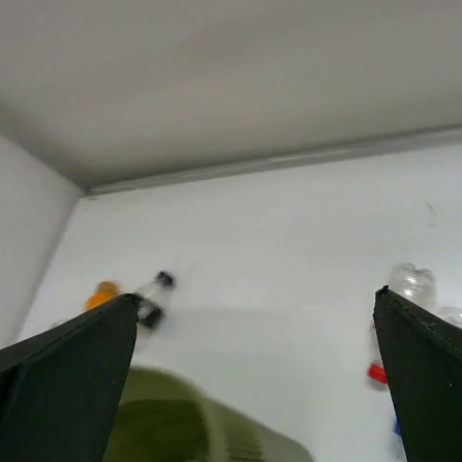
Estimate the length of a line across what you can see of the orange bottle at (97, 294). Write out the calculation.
True span: about 5.9 cm
Opposite edges: (87, 300), (116, 285)
Span in pixels = sqrt((116 - 87)^2 + (300 - 285)^2) = 33 px
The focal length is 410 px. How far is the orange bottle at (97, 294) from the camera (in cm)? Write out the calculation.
Distance from the camera = focal length * true span / span in pixels = 410 * 5.9 / 33 = 73.3 cm
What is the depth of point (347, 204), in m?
0.692
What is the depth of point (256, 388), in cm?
60.0
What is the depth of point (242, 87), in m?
0.699
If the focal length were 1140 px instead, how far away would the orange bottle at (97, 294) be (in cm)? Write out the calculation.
Distance from the camera = focal length * true span / span in pixels = 1140 * 5.9 / 33 = 203.8 cm
